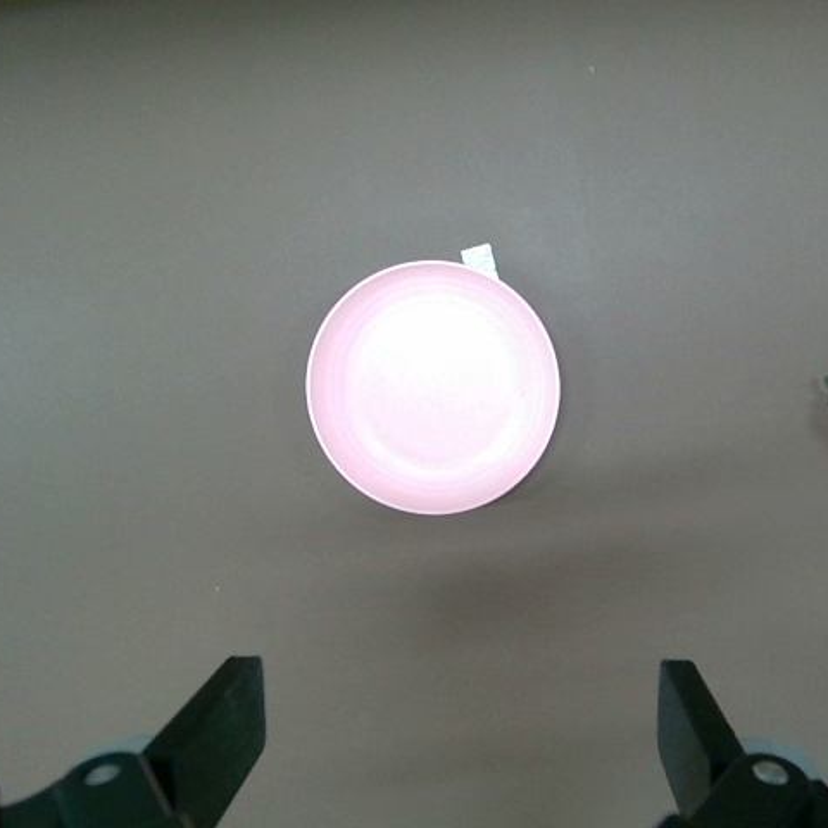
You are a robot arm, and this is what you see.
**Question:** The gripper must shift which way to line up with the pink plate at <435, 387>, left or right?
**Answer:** Going by the photo, left.

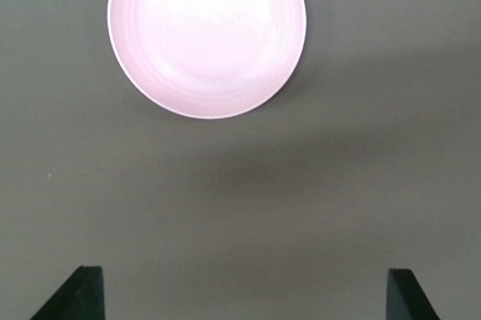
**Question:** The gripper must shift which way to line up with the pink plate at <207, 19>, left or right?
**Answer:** Going by the photo, left.

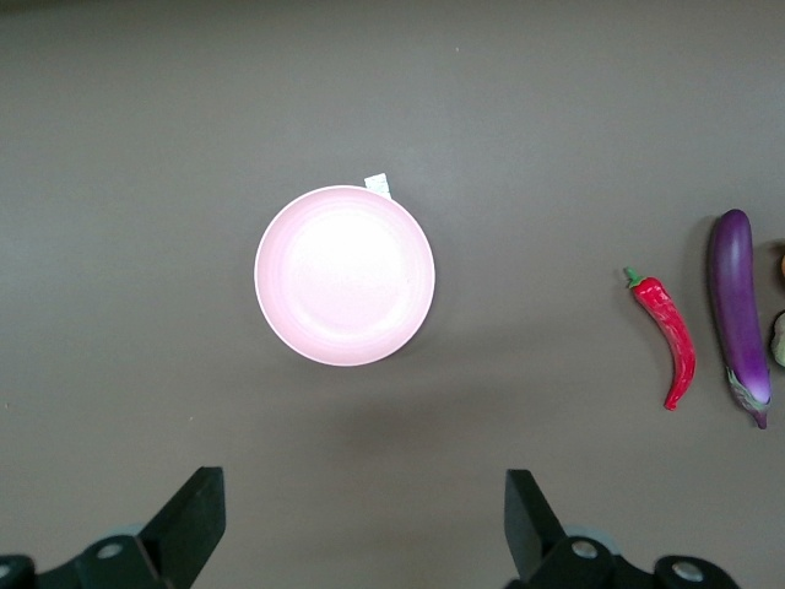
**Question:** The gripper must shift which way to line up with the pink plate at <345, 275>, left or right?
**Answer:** Going by the photo, left.

